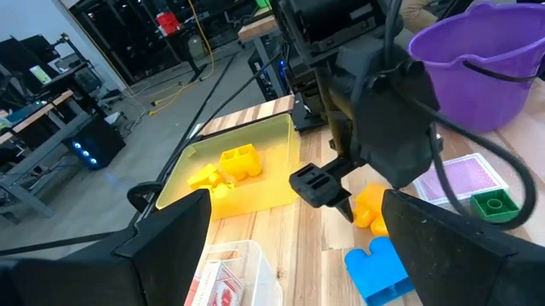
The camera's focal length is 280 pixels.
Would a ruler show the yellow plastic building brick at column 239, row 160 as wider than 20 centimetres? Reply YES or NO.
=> NO
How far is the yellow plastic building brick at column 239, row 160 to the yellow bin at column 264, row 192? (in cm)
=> 10.7 centimetres
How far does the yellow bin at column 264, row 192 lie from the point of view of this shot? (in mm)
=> 437 millimetres
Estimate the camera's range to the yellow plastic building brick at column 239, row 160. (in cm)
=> 51.8 centimetres
